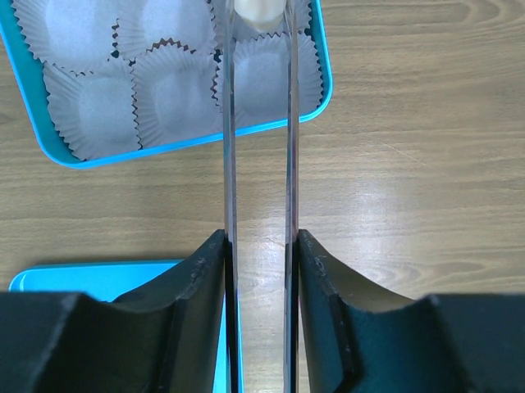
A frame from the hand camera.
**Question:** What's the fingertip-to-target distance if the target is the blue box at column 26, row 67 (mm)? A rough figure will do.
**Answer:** 180 mm

